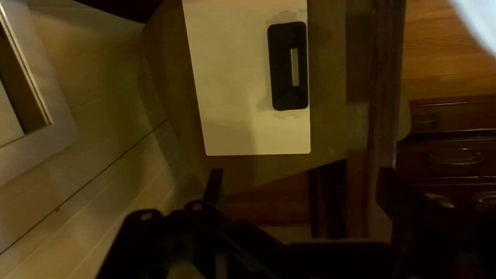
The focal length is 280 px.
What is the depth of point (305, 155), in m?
0.522
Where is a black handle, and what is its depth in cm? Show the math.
Pixel: (281, 69)
Edge pixels: (286, 22), (290, 109)
Apparent size = √((290 − 286)² + (109 − 22)²) = 87 px
Real size ≈ 13.2 cm
Distance from the camera = focal length × real size / apparent size = 280 × 13.2 / 87 = 42.5 cm
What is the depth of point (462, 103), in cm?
73.9
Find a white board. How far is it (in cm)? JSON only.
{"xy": [236, 85], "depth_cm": 48.9}
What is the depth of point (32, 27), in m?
0.405
